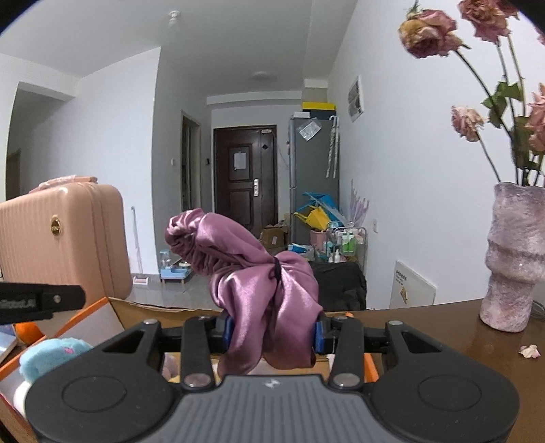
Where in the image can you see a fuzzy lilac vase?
(514,259)

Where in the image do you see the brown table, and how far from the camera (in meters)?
[443,327], 0.330 meters

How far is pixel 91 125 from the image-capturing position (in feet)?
7.262

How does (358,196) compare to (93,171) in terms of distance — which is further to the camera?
(93,171)

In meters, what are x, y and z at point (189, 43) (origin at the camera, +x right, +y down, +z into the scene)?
(-0.956, -2.301, 2.083)

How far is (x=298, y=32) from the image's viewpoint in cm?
198.3

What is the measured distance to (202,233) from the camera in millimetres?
118

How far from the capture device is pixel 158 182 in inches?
100.78

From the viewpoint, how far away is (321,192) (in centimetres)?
279.5

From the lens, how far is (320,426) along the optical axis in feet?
0.133

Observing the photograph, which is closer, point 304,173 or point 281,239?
point 304,173

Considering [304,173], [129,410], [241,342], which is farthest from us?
[304,173]

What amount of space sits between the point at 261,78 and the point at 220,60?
0.852m

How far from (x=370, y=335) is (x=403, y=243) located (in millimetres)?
1277

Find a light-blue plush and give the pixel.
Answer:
(51, 354)

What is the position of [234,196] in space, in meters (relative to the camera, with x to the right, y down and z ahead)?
(-0.711, -0.917, 4.573)

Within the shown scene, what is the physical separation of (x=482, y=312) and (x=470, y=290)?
1.365 ft

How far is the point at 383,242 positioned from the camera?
4.912 ft

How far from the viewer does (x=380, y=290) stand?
149.7 centimetres

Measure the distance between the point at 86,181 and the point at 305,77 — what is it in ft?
11.831
